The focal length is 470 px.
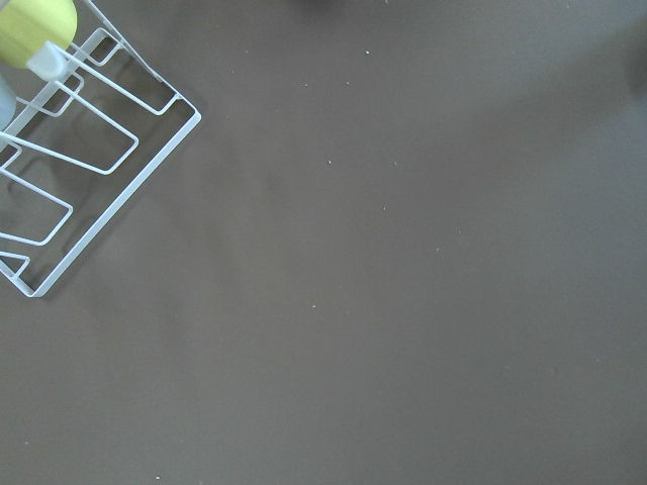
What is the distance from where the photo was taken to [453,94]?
435 mm

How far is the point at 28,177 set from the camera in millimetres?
448

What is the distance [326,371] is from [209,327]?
0.112 metres

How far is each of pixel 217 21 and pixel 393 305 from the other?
1.043 ft

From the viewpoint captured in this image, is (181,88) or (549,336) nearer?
(549,336)

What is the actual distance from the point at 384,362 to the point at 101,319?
0.853 ft

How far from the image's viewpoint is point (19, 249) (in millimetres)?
440

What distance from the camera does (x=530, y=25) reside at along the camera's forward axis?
438mm

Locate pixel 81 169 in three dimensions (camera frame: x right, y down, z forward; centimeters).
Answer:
(-23.0, -7.2, 44.6)

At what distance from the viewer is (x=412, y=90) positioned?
43.8cm

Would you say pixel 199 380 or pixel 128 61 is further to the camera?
pixel 128 61

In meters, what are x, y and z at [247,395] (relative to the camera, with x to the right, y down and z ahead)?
(-0.068, 0.134, 0.418)

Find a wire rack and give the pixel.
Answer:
[72, 151]

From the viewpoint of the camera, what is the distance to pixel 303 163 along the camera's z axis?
436 mm

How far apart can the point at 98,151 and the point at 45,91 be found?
7.9cm

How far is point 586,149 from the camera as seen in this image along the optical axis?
0.425m

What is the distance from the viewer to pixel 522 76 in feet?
1.423
